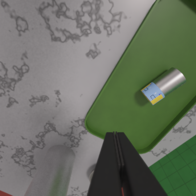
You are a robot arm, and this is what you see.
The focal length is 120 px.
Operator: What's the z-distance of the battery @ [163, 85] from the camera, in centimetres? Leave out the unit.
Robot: 18.1
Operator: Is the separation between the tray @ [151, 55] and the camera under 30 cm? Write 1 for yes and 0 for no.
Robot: 1
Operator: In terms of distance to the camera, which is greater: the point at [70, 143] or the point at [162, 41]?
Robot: point at [70, 143]
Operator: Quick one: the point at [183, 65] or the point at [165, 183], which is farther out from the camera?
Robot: point at [165, 183]
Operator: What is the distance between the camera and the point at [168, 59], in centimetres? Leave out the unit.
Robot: 19.6
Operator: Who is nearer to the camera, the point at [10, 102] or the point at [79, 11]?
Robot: point at [79, 11]
